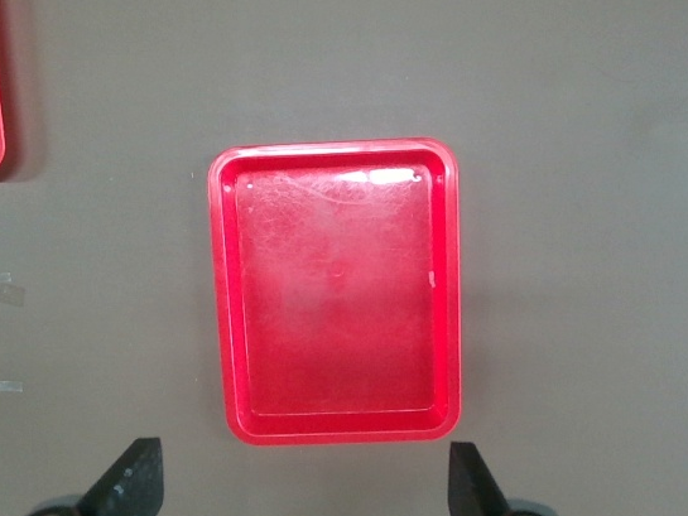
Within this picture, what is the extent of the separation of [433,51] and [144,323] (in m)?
0.45

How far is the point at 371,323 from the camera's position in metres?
0.56

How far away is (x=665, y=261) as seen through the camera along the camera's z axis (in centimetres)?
54.7

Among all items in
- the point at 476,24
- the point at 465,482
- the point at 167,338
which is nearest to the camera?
the point at 465,482

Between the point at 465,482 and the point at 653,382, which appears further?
the point at 653,382

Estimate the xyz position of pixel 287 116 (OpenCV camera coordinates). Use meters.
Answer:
(-0.063, -0.155, 0.542)

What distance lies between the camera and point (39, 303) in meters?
0.57

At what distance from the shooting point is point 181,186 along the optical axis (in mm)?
551

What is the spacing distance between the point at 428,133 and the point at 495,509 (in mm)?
474

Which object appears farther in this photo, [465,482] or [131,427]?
[131,427]

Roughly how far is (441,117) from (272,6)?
0.715 feet

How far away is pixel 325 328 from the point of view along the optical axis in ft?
1.84

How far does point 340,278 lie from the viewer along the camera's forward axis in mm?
556

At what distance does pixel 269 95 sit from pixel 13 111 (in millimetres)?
289

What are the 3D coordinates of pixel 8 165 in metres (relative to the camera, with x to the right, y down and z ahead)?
(-0.382, -0.105, 0.553)

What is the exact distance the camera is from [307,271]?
0.56 metres

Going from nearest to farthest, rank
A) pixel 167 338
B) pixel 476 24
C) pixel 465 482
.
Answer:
pixel 465 482 → pixel 476 24 → pixel 167 338

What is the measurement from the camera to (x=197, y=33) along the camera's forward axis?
53.6cm

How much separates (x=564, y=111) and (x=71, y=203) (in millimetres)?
561

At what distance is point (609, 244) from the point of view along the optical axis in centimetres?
54.7

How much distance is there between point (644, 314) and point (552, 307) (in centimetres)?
10.6

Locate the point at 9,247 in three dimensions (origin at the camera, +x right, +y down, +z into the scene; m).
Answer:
(-0.389, -0.012, 0.562)

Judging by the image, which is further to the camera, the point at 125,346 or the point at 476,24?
the point at 125,346
